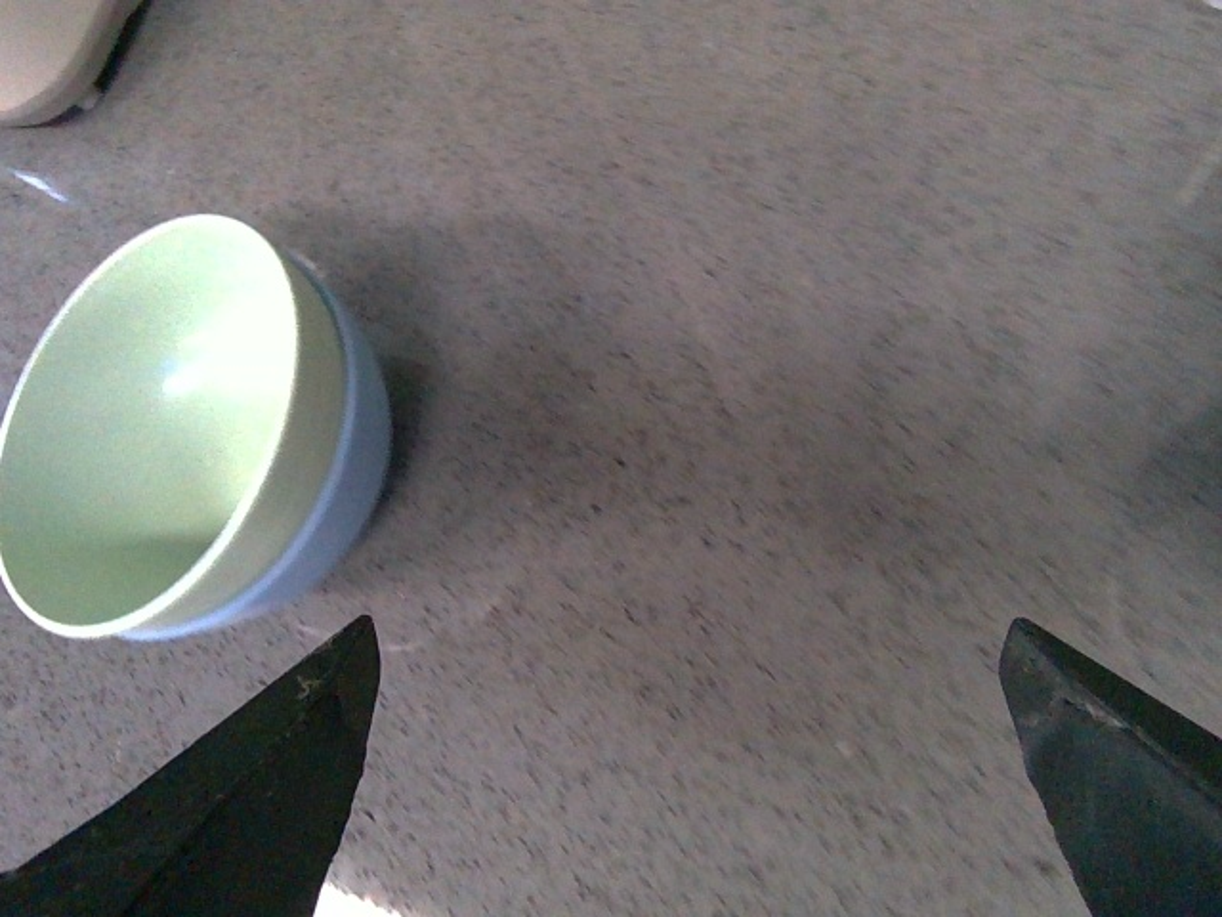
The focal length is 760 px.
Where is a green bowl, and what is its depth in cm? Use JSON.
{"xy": [176, 411], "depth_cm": 29.0}
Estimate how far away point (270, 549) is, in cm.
21.8
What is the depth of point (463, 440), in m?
0.28
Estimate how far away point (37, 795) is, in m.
0.30
